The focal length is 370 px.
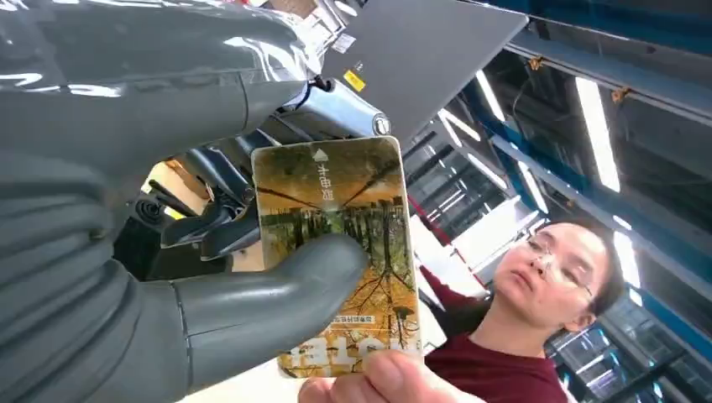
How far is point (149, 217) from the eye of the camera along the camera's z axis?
491 millimetres

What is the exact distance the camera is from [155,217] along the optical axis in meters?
0.499

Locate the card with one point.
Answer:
(387,252)
